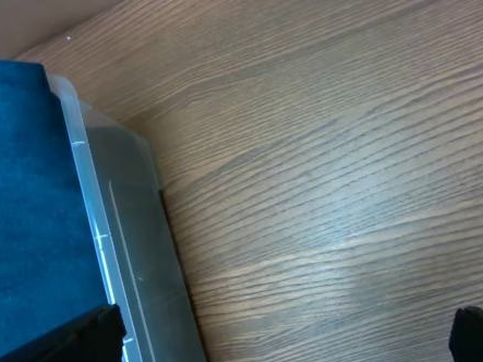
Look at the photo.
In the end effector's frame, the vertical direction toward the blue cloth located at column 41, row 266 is down.
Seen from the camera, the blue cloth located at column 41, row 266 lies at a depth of 11.6 in.
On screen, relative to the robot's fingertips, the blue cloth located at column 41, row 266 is higher.
